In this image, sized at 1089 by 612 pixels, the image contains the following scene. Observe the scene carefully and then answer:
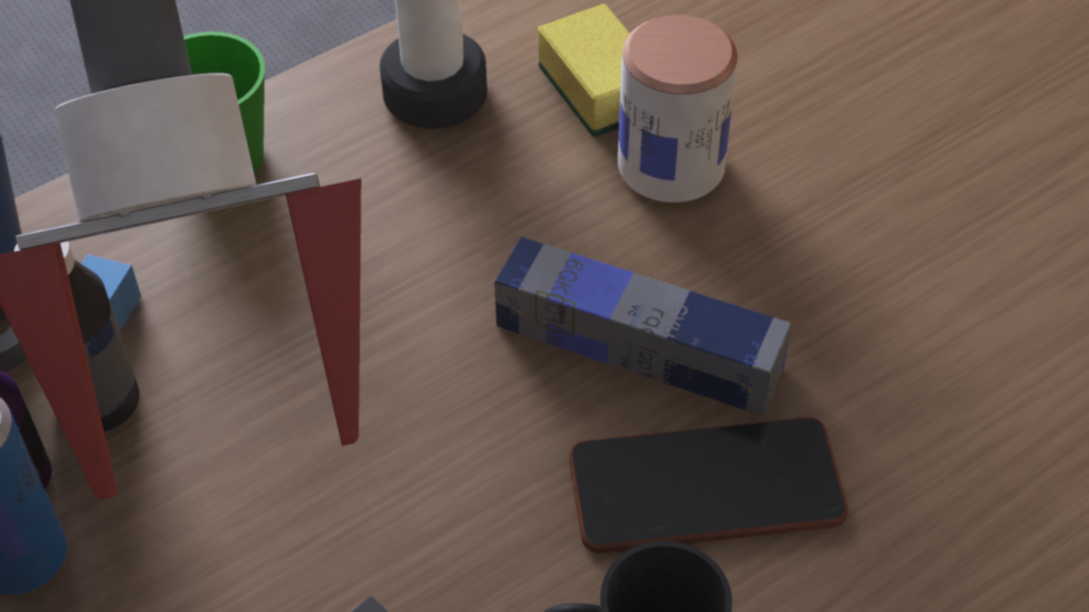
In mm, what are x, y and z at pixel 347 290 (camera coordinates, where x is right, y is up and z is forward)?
(-82, 7, 682)

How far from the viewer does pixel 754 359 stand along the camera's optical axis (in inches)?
38.52

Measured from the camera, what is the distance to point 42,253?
67.1 cm

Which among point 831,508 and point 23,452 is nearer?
point 23,452

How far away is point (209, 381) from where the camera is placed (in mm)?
1028

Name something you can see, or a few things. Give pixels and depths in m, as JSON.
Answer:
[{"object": "can", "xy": [675, 107], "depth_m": 1.045}, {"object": "box", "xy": [641, 325], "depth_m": 0.996}]

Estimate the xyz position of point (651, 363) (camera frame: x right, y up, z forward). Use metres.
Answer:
(0.066, -0.035, 1.014)

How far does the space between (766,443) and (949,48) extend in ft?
1.292

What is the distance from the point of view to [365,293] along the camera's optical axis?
1072mm

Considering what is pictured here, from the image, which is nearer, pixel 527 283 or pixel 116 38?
pixel 116 38

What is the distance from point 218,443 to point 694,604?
1.037 feet

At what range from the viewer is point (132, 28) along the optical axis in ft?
2.155

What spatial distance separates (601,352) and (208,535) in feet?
0.862

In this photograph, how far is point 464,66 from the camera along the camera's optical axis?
3.794ft

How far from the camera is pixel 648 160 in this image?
1090 mm

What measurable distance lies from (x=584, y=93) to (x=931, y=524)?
385mm

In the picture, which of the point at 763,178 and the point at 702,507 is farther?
the point at 763,178

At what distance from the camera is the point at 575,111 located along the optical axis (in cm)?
117.1
